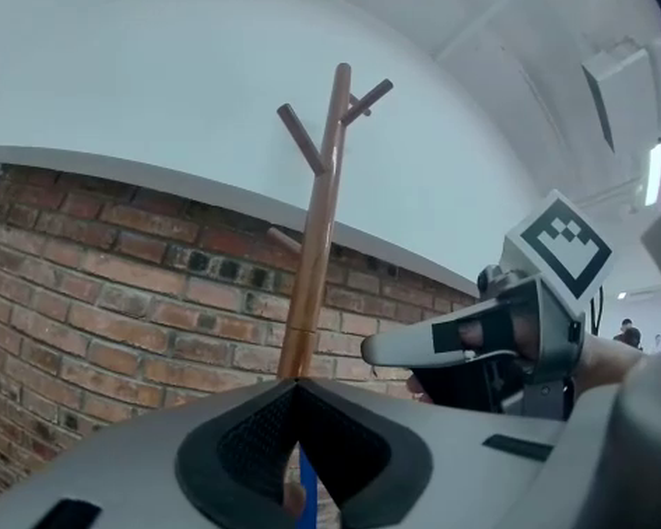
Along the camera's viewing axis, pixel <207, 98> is 29.0 cm out.
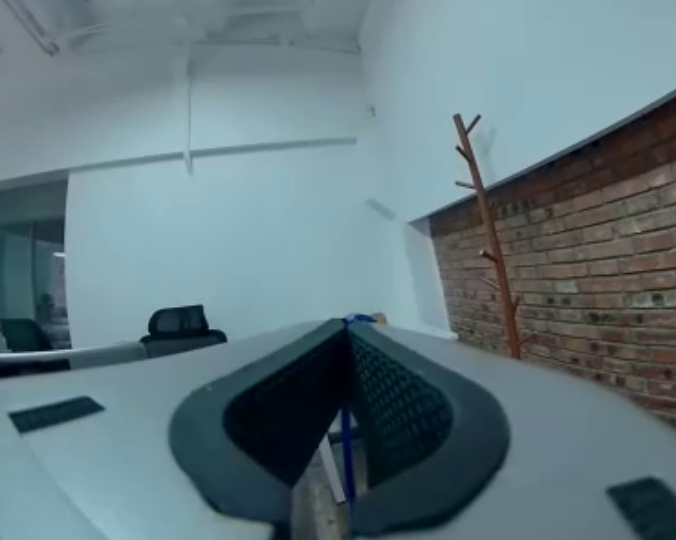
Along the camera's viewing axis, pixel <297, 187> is 171.9 cm out.
